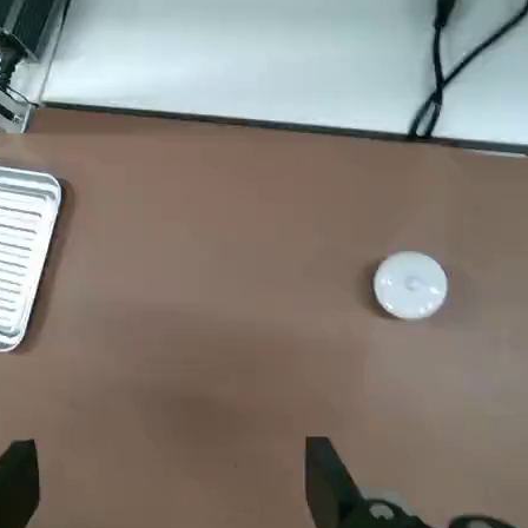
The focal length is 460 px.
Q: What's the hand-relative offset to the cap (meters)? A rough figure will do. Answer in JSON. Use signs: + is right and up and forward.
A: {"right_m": 0.17, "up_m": 0.03, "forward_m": 0.19}
